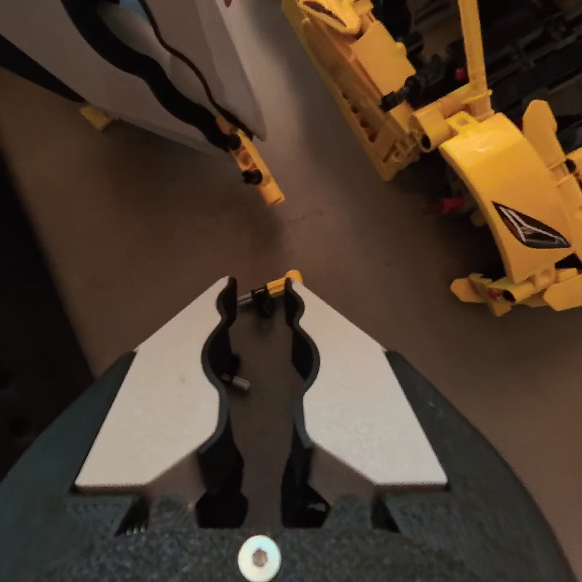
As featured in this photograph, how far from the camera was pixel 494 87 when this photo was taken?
0.453 feet

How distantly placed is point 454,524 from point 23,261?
18.4cm

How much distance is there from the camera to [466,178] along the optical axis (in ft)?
0.42

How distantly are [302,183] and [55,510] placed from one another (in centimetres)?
15.7

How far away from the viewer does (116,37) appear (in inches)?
5.24

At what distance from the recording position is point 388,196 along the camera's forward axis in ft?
0.58

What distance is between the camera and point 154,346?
93 mm

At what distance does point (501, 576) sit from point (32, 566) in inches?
2.74

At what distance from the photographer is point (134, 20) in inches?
5.99

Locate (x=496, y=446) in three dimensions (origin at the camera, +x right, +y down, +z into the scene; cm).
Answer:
(9.2, 7.2, 16.0)

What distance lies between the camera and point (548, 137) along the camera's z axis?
0.13m

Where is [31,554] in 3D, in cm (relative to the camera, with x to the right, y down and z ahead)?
(-4.0, 4.1, 4.7)

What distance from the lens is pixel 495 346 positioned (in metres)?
0.17

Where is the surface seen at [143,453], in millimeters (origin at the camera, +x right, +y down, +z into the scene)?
(-29, 32, 64)

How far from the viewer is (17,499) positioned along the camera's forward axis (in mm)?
54
